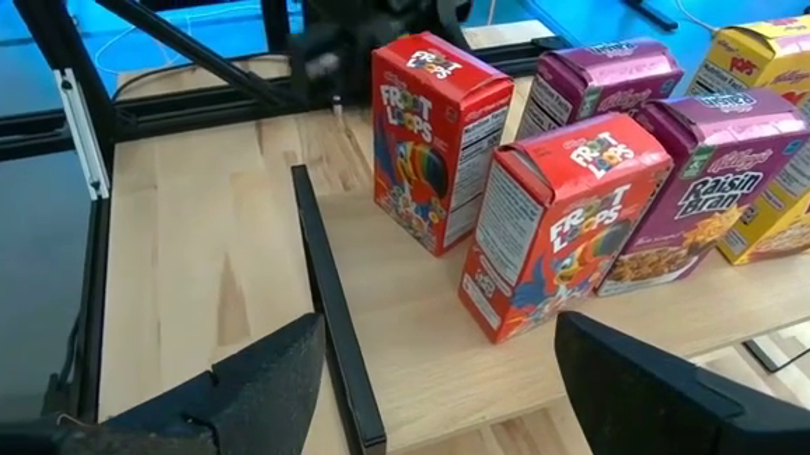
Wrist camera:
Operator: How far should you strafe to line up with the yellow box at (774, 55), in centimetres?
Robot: 21.9 centimetres right to line up with the yellow box at (774, 55).
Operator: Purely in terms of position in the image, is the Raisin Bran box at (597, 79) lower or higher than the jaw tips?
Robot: In the image, the Raisin Bran box at (597, 79) appears higher than the jaw tips.
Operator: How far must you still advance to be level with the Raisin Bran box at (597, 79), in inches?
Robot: 6.6 inches from the fingertips.
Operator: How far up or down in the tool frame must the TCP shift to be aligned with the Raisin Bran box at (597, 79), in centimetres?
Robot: The gripper's vertical error to the Raisin Bran box at (597, 79), expressed in its own frame, is 5.8 centimetres up.
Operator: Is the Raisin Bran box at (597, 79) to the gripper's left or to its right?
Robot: Right, no doubt.
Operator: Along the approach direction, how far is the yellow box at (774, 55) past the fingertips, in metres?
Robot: Around 0.203 metres forward.
